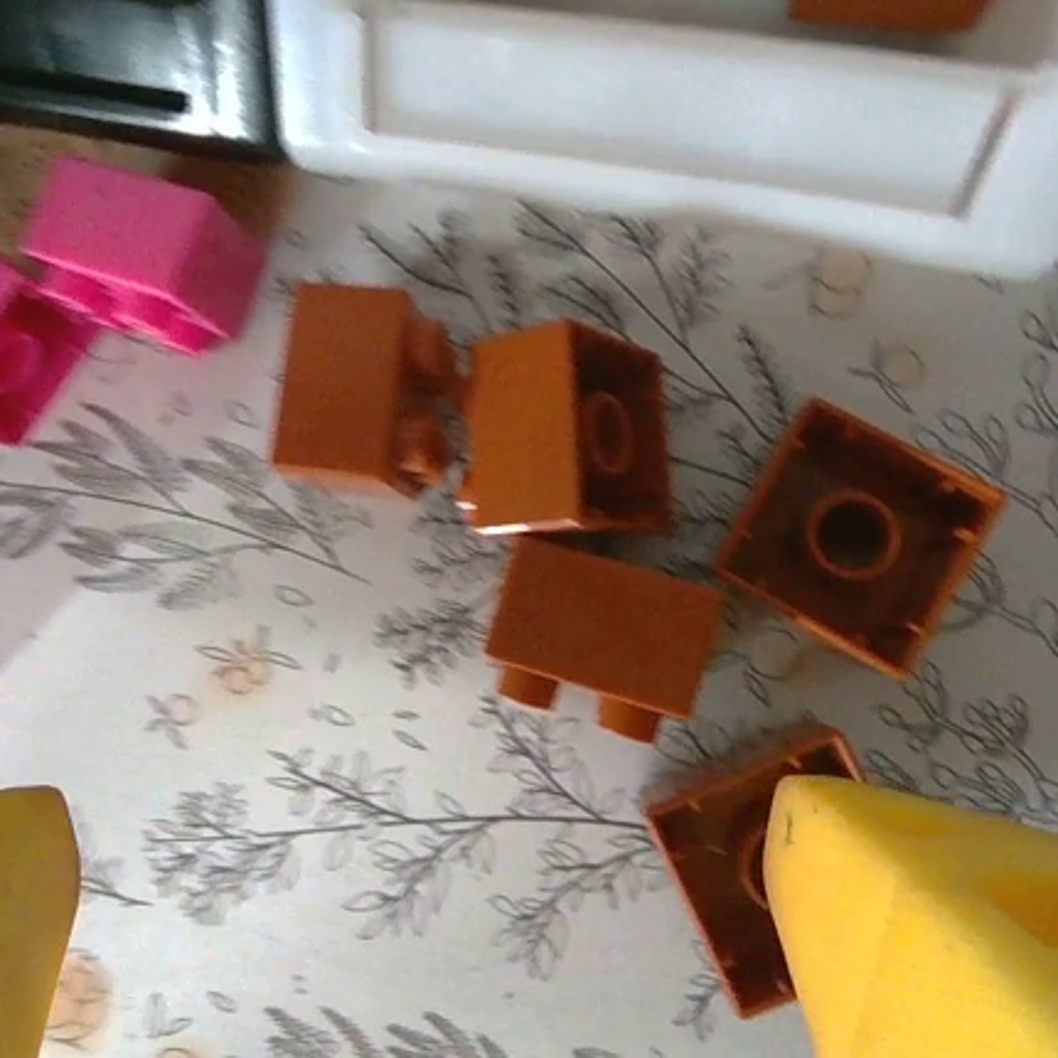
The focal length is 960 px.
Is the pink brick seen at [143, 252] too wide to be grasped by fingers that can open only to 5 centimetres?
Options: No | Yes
No
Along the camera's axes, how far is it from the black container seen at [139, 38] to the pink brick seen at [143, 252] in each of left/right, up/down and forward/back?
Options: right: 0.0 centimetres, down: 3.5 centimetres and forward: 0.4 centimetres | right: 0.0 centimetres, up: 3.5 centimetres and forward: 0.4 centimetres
right: 0.0 centimetres, down: 3.5 centimetres and forward: 0.4 centimetres
